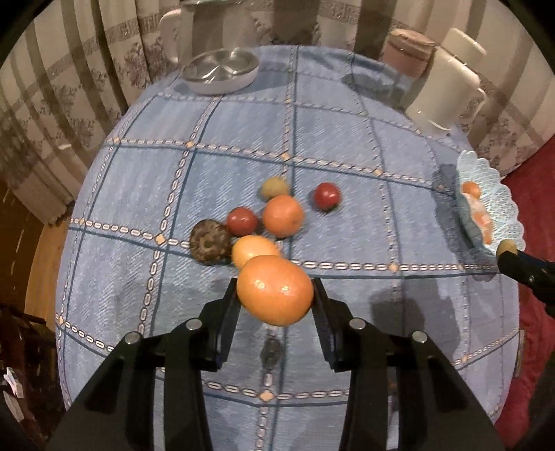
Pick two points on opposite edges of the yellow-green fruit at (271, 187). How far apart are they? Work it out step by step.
Actual size ≈ 3.0 cm
Endpoints: (260, 191), (287, 183)
Size in pixels = √((287 - 260)² + (191 - 183)²) = 28 px
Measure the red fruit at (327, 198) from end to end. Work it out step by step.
Actual size ≈ 3.0 cm
Endpoints: (327, 182), (327, 210)
Size in pixels = 210 - 182 = 28 px
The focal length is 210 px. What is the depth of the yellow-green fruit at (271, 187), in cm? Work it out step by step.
Distance = focal length · actual size / size in pixels = 210 · 3.0 / 28 = 22.5 cm
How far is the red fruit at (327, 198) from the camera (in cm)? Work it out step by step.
Distance = focal length · actual size / size in pixels = 210 · 3.0 / 28 = 22.5 cm
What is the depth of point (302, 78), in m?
0.345
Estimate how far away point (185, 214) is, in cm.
21.6
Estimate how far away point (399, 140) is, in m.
0.291
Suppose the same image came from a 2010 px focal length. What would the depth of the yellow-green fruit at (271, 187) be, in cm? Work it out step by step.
Distance = focal length · actual size / size in pixels = 2010 · 3.0 / 28 = 215.4 cm
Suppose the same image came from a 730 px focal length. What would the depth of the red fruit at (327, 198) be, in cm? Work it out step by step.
Distance = focal length · actual size / size in pixels = 730 · 3.0 / 28 = 78.2 cm
